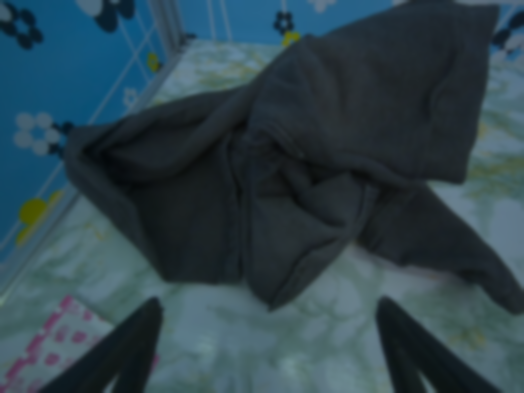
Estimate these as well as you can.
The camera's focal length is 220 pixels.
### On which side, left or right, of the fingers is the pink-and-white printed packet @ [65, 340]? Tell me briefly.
Going by the photo, left.

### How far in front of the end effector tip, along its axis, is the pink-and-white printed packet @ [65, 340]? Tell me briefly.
33 millimetres or so.

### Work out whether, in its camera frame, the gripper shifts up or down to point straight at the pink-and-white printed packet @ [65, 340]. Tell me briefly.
In the picture, down.

